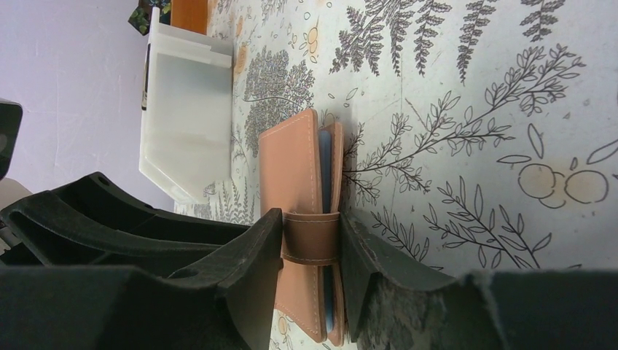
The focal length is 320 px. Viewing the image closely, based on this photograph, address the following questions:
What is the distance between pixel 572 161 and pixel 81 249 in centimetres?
18.4

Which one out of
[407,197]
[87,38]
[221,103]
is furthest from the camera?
[87,38]

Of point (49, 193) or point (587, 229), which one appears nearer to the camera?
point (587, 229)

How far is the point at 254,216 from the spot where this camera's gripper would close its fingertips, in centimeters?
11.9

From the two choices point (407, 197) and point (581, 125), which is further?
point (407, 197)

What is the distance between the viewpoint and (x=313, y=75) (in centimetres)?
18.8

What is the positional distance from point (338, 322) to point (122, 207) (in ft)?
0.47

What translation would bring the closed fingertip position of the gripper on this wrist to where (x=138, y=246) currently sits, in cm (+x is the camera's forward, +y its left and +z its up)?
(0.1, 8.3, -1.4)

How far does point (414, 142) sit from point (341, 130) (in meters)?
0.04

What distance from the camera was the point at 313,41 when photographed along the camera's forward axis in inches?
7.43

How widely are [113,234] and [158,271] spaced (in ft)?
0.09

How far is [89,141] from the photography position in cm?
62.3

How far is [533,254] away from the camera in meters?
0.08

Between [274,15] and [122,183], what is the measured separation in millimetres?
568

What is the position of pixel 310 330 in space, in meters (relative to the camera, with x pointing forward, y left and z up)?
(0.146, 0.001, -0.071)

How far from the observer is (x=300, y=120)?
151 millimetres

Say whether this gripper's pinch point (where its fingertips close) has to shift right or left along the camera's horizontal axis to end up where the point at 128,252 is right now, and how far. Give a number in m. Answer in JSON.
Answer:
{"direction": "left", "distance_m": 0.084}

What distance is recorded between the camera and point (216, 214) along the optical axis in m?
0.36

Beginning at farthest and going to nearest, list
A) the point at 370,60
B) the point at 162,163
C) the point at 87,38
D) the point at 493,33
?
the point at 87,38 > the point at 162,163 > the point at 370,60 > the point at 493,33

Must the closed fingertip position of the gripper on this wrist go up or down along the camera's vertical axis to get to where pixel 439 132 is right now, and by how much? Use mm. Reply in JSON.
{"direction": "up", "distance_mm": 35}

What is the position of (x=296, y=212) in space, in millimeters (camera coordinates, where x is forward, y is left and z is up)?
(154, 7, -17)

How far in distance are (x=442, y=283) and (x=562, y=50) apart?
0.219 ft

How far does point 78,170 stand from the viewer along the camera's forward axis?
61.5 centimetres

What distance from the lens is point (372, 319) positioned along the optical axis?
7.1cm

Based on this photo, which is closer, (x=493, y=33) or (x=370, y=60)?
(x=493, y=33)

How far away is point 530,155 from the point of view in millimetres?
85

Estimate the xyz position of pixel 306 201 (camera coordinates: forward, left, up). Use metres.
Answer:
(0.146, 0.003, -0.011)
